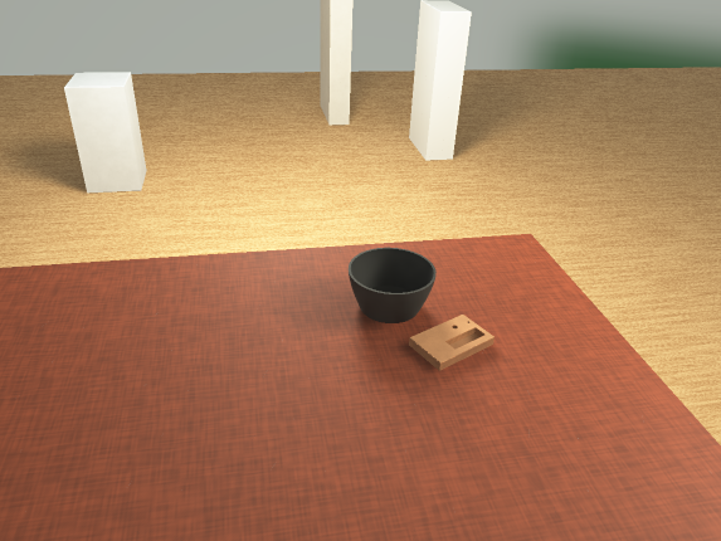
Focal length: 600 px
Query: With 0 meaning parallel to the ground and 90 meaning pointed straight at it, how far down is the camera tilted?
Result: 32 deg
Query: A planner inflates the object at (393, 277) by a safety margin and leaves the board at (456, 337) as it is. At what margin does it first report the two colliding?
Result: 41mm
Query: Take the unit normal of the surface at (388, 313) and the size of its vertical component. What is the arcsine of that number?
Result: 20 deg
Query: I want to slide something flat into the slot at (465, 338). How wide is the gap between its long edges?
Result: 23mm
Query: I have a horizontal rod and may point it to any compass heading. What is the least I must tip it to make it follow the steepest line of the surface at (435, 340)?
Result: 0 deg
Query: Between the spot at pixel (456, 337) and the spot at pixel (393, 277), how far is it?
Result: 180mm
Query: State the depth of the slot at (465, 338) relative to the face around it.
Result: 12mm
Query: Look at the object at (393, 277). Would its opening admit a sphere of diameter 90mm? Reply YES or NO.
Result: YES
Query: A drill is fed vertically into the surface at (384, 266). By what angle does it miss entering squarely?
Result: 74 deg
